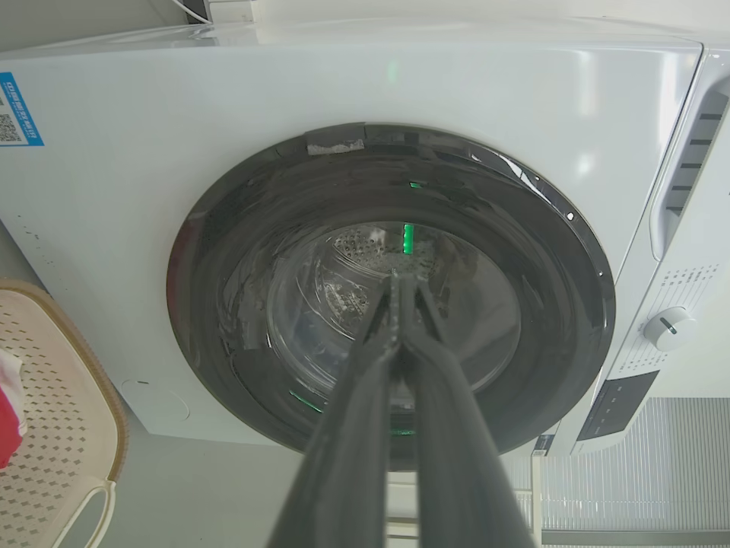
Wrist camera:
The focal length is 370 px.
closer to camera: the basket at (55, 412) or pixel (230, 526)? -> the basket at (55, 412)
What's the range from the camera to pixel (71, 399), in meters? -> 0.481 m
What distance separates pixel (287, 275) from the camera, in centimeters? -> 43.9 cm
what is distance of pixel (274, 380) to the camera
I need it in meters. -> 0.505 m
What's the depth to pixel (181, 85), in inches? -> 13.4 in
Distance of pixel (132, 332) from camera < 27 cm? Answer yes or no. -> no
